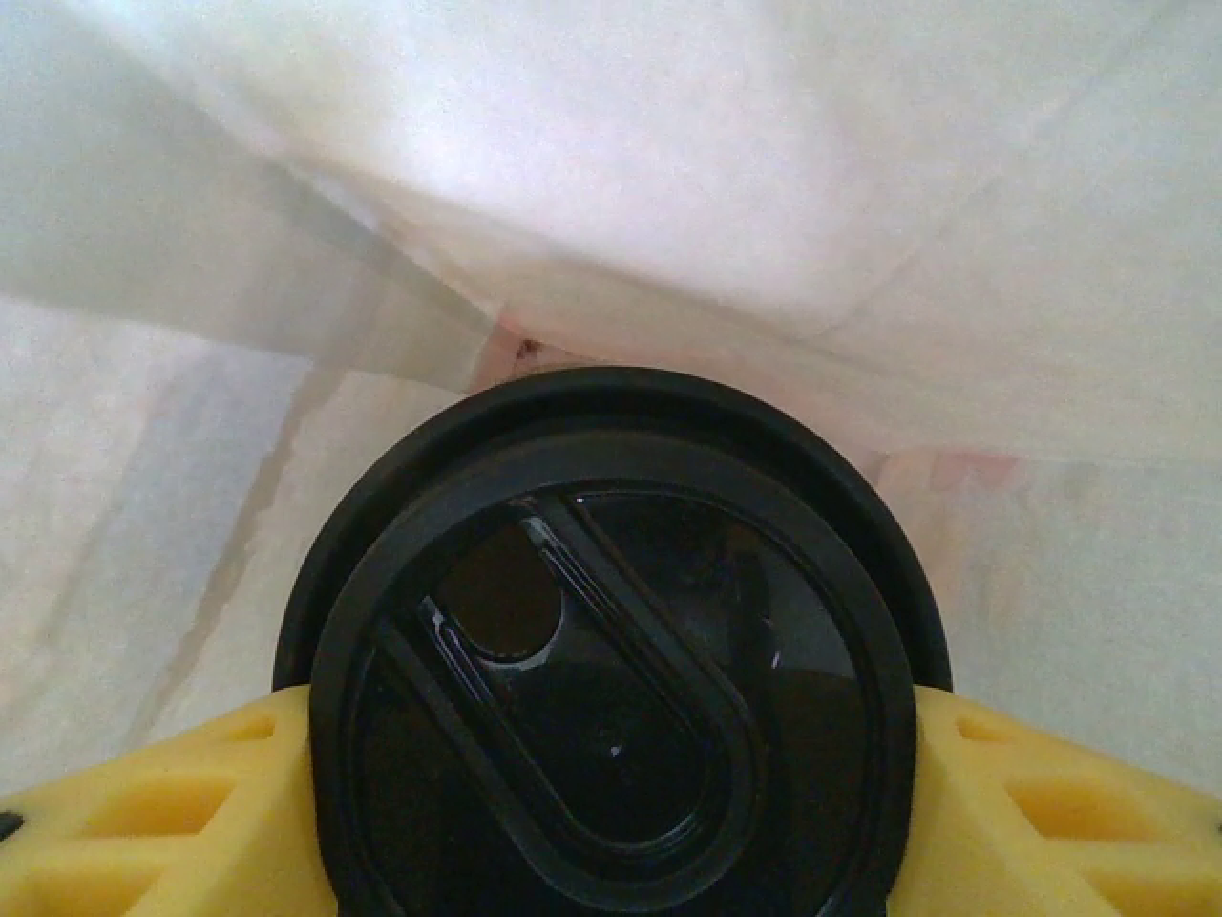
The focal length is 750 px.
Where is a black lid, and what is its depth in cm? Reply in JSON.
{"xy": [613, 677], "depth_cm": 8.4}
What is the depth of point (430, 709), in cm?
8.3
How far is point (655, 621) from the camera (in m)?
0.08
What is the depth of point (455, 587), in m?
0.09
